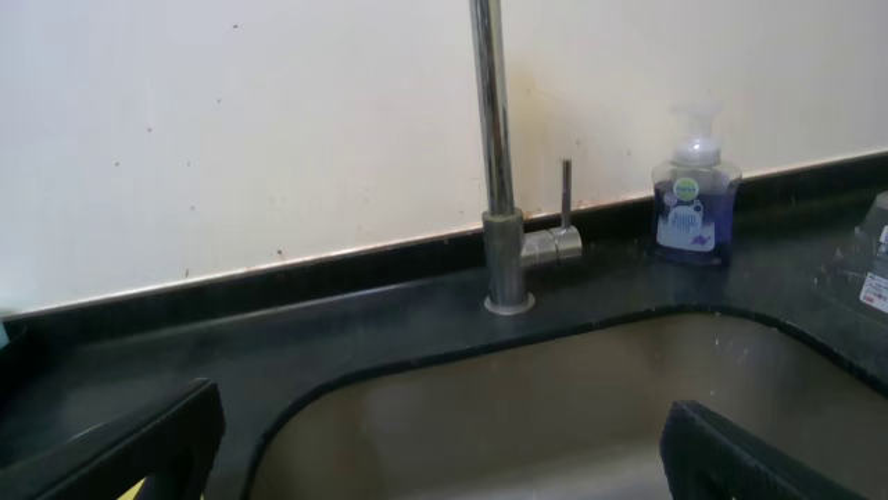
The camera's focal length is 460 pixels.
Starting at the tall faucet in the picture, which direction, right or left, leads horizontally to the soap bottle at 695,179? -> right
So that the arms' paths don't cross, which object should the right-hand arm in the image handle, the tall faucet or the soap bottle at 695,179? -> the soap bottle
